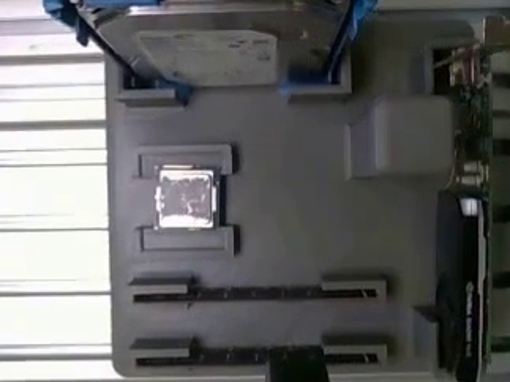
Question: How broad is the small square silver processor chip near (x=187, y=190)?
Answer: 3.5 centimetres

